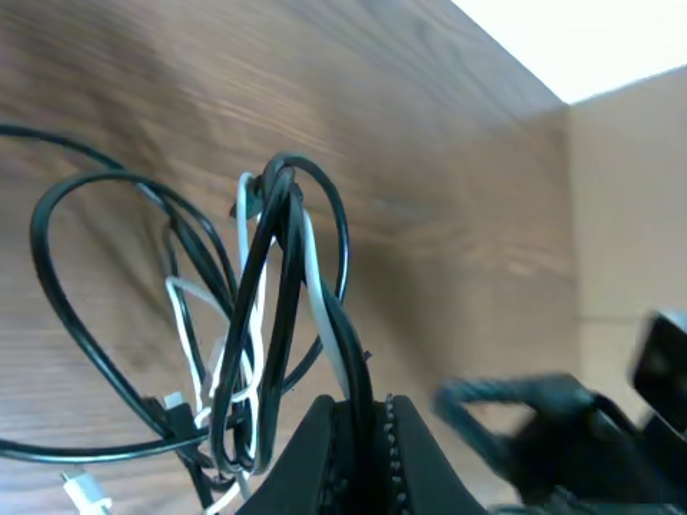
Check if pixel (421, 445) is closer to camera than pixel (534, 286). Yes or no?
Yes

Is pixel (35, 47) more distant from the camera than 100 mm? Yes or no?
Yes

Compare the depth of pixel (394, 348) and pixel (238, 40); which is closer to the camera?
Pixel (238, 40)

what is distance of pixel (359, 396) to the camera
Answer in millimeters.
92 mm

I want to know how far pixel (680, 452) is from the camera. Answer in millimeters.
202 mm

Kindly provide the distance between pixel (534, 286) and pixel (238, 40). Answer in millimeters.
532 mm

Checking: how far is pixel (35, 47) from pixel (680, 452)? Answer in millimeters.
389 mm

